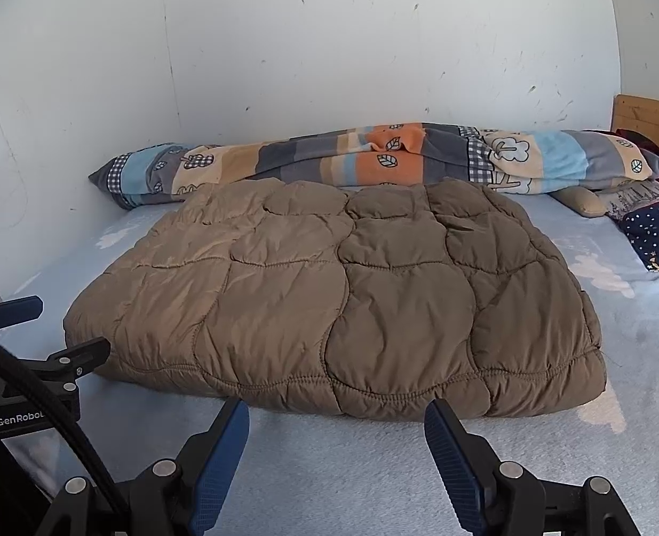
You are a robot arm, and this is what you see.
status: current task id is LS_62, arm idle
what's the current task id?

the current task id is LS_62.

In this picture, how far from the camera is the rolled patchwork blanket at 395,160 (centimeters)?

80.0

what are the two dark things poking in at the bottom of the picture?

gripper fingers

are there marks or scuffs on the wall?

yes, quite a few

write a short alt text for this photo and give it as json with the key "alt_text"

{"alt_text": "robot grippers in front of a brown quilted item lying on a bed with light blue bedding"}

